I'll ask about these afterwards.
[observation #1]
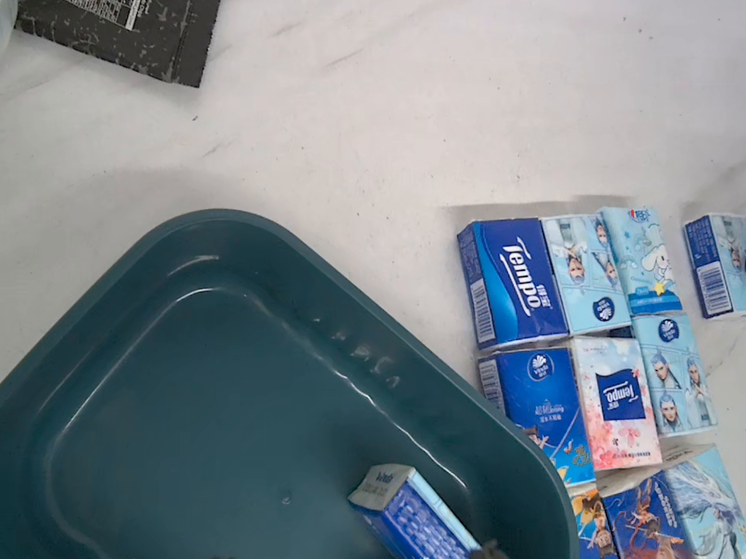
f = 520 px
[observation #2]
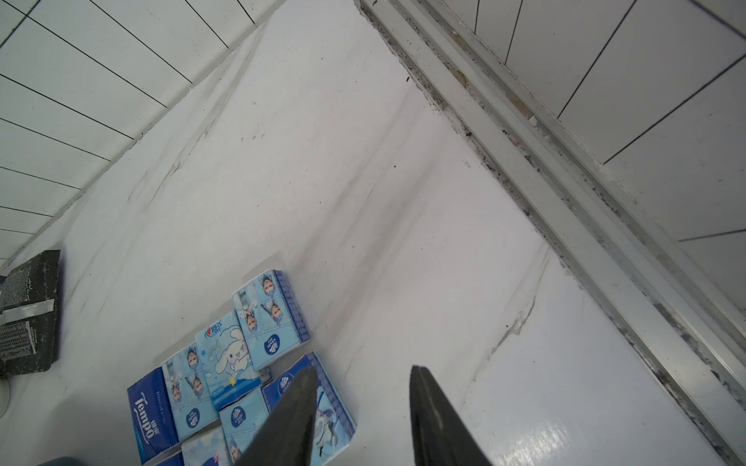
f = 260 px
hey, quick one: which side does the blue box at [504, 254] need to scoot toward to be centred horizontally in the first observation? left
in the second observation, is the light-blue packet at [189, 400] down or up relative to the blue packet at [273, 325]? down
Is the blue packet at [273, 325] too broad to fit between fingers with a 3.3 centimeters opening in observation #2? yes
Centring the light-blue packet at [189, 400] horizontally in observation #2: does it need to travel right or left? right
